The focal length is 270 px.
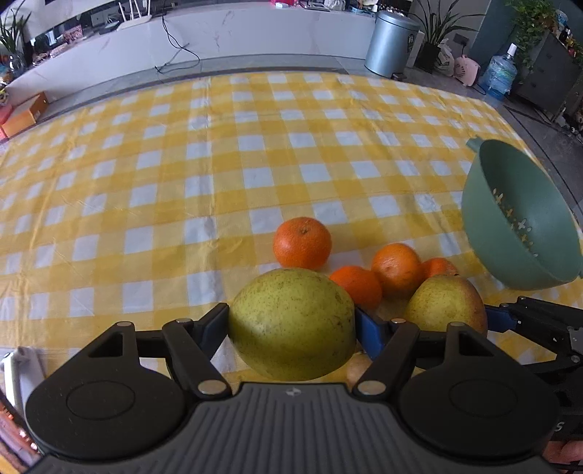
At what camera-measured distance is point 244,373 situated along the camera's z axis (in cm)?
18.7

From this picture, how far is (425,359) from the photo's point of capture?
0.294 ft

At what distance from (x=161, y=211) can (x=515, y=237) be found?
335 mm

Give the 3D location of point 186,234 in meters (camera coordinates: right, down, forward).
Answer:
(-0.098, -0.008, 0.239)

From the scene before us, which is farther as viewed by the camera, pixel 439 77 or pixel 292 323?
pixel 439 77

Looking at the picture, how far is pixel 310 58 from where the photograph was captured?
1344 millimetres

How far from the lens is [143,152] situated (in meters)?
0.29

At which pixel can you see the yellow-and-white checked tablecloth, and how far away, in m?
(182,182), 0.269 m

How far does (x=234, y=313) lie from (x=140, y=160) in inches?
9.98

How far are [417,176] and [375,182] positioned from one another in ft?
0.22

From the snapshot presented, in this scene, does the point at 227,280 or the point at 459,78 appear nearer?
the point at 227,280

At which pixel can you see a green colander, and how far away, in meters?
[517,219], 0.299 meters

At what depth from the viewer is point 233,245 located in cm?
23.8

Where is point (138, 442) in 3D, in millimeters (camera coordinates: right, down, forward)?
(-31, 40, 37)

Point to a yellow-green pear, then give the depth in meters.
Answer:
(291, 306), 0.123 meters

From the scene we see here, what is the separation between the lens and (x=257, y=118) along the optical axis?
0.33 metres

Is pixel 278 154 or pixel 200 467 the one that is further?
pixel 278 154

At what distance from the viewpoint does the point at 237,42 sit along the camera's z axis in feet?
3.98

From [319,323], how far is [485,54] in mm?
2930

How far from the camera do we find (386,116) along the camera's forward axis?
1.228 feet
